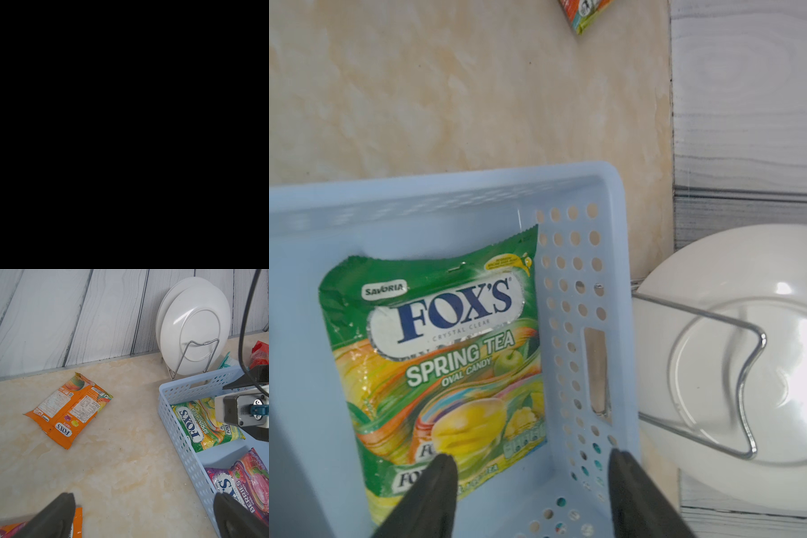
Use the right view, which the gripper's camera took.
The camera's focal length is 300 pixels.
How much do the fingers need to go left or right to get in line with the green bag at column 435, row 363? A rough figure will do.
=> Measured sideways from the fingers, the position of the green bag at column 435, row 363 is 6 centimeters left.
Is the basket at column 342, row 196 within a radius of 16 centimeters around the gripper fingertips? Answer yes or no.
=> yes
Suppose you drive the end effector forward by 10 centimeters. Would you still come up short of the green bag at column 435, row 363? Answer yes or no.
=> no
